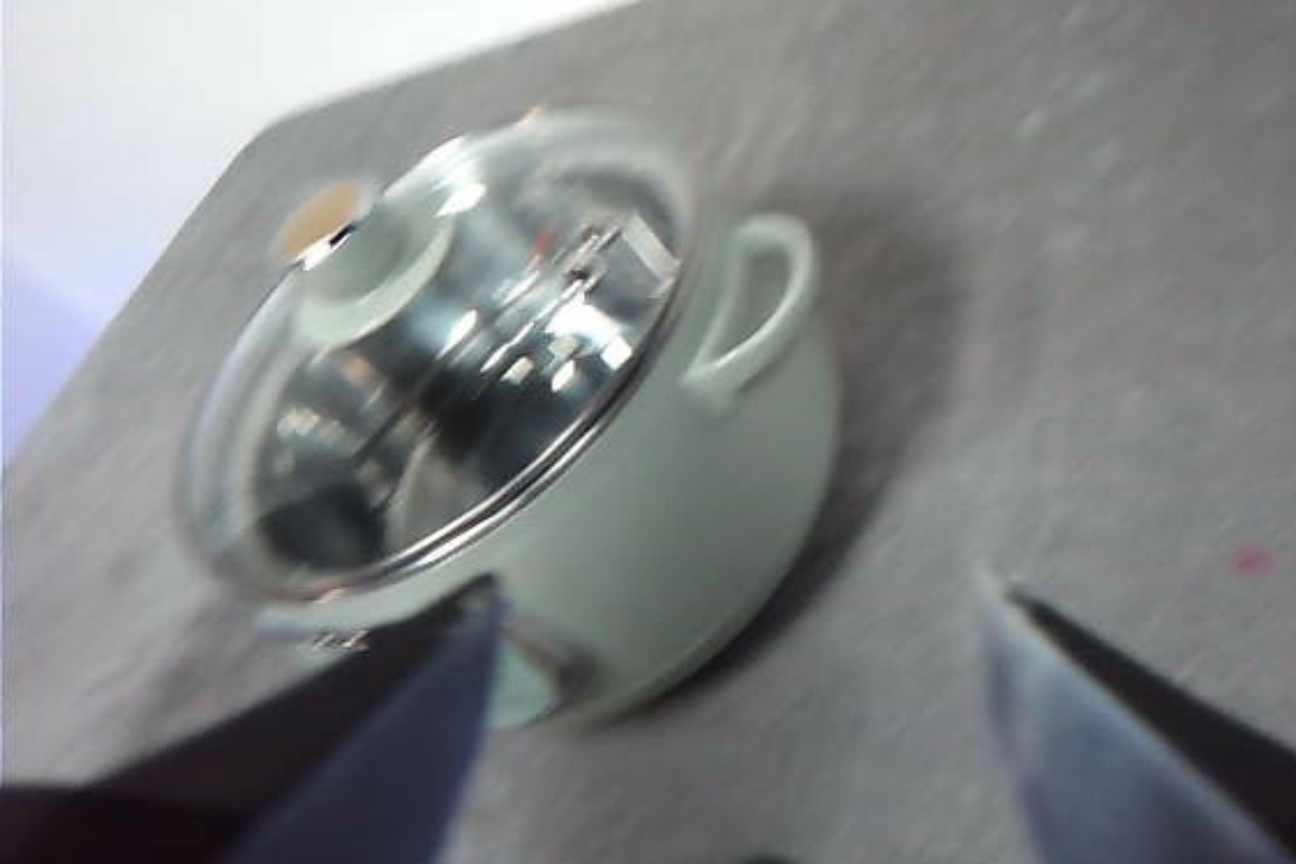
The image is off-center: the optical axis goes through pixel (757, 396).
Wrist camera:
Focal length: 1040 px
<question>Where is the lid located with respect to the camera? Answer as x, y, z in millimetres, with axes x forward, y left, z up.</question>
<answer>[479, 137, 36]</answer>
